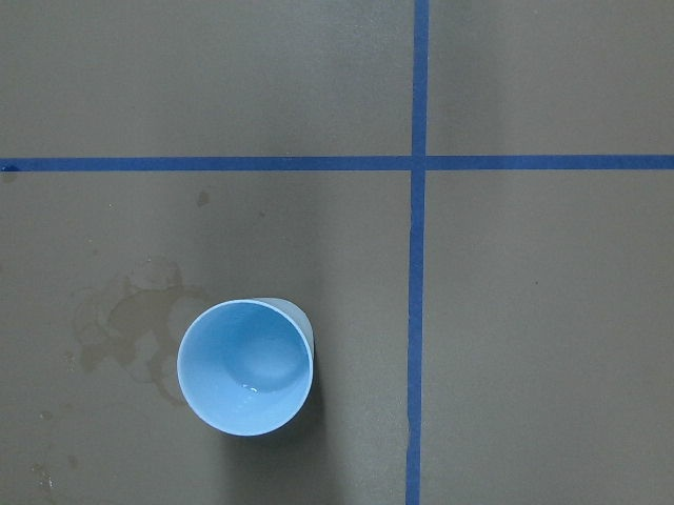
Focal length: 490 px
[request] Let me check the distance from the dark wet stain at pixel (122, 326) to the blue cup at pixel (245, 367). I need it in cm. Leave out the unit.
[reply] 10.2
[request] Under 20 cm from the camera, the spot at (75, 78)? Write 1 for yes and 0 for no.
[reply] 0
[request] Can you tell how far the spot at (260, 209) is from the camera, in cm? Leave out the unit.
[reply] 35.3
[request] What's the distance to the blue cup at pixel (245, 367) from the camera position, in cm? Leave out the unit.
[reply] 34.4
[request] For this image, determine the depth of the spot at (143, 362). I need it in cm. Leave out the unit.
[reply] 36.4
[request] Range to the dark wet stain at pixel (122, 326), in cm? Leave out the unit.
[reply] 36.4
